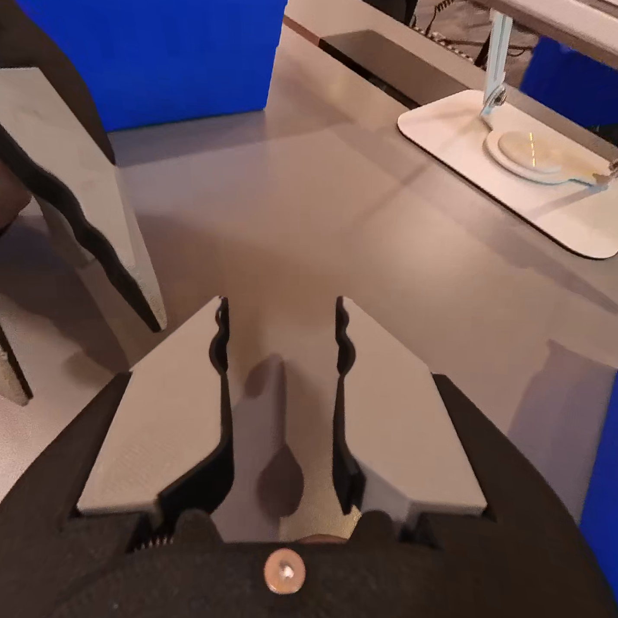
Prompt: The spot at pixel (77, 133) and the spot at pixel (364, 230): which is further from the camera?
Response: The spot at pixel (364, 230)

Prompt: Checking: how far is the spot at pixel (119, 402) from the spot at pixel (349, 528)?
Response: 4.9 in

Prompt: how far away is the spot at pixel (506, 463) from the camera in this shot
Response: 2.8 in

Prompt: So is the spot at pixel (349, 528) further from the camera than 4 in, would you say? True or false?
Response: True

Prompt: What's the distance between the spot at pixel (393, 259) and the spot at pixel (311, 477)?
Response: 6.3 in

